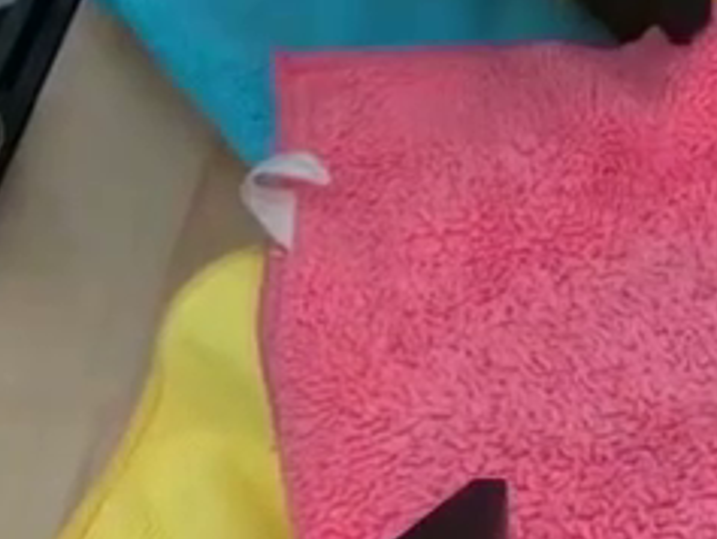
Query: What's the depth to the spot at pixel 252,92? Write numbers in words.
Result: eleven inches
Query: Please compare the spot at pixel 28,43 and the spot at pixel 573,501 and say which is nearer to the camera.
Result: the spot at pixel 573,501
Query: Less than 20 inches between the lens and the spot at pixel 603,277? True or false?
Result: true
Query: From the viewpoint of this shot, is the spot at pixel 645,274 under 4 inches away? True or false?
Result: false
